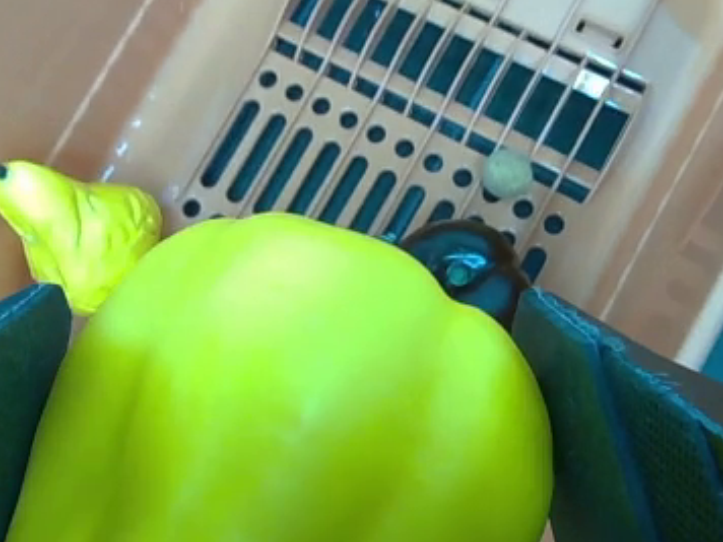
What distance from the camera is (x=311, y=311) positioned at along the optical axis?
3.90 inches

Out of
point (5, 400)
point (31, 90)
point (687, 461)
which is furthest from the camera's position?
point (31, 90)

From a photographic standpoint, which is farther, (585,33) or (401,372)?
(585,33)

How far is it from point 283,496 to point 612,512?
1.68 inches

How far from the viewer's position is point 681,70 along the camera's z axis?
1.230 feet

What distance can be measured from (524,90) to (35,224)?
23.0 cm

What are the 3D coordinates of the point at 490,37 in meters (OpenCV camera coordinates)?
(0.063, -0.114, 0.386)

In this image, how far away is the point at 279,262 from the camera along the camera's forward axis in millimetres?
104

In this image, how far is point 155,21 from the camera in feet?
1.243

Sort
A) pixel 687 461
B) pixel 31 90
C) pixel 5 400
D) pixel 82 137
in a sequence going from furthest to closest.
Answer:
pixel 82 137
pixel 31 90
pixel 5 400
pixel 687 461

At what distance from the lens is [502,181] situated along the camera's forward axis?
36.4 centimetres

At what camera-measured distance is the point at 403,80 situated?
38.9 cm

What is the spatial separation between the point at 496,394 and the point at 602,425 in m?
0.014

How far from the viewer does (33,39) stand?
31.4 centimetres

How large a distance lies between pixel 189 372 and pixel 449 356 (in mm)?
35

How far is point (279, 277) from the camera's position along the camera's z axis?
10.3cm

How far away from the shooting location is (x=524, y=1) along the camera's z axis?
1.272ft

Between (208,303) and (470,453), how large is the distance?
0.038 meters

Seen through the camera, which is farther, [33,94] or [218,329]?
[33,94]

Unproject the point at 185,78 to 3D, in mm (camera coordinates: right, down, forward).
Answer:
(-91, -100, 400)

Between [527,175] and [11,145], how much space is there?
0.752ft

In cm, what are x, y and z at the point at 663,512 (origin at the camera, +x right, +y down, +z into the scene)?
(3.3, 2.7, 9.3)

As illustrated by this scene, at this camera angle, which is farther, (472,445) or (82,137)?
(82,137)
